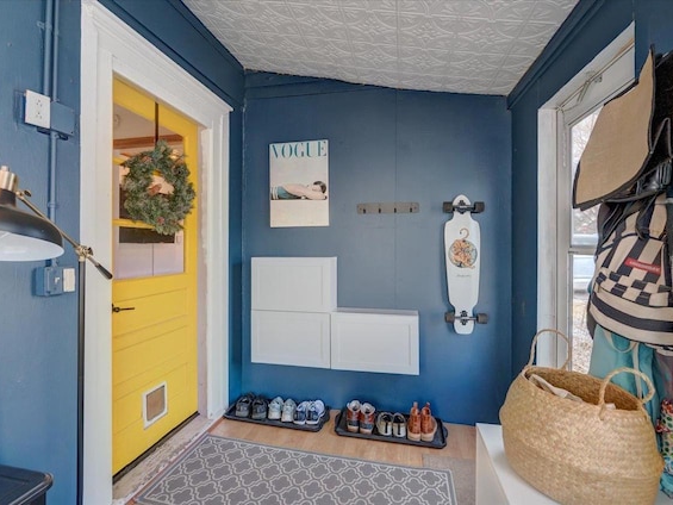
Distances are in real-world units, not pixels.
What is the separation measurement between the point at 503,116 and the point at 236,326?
245cm

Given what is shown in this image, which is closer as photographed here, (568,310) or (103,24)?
(103,24)

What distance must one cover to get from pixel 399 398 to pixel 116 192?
221 cm

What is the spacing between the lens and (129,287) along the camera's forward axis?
1.71 m

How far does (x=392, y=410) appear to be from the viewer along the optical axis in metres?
2.29

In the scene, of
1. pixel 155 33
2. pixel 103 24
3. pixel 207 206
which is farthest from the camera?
pixel 207 206

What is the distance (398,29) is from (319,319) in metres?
1.77

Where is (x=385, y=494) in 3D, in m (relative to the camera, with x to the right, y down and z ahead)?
(0.25, 1.21, 1.59)

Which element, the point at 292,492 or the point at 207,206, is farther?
the point at 207,206

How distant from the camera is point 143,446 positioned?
5.94 ft

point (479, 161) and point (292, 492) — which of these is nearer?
point (292, 492)

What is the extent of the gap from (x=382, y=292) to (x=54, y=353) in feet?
5.92

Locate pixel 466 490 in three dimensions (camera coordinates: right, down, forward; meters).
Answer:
(0.67, 1.22, 1.63)

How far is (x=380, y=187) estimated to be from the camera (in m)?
2.32

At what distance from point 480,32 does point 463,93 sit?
2.23ft

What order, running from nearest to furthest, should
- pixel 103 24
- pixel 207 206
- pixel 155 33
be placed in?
pixel 103 24 → pixel 155 33 → pixel 207 206

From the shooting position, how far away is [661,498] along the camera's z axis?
809 mm

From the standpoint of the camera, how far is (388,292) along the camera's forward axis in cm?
231

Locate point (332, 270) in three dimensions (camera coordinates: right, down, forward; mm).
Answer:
(-24, 133, 2281)

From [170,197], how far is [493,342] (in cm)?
229

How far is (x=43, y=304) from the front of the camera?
1190mm

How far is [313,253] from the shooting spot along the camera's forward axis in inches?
94.8

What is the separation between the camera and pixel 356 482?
166 cm
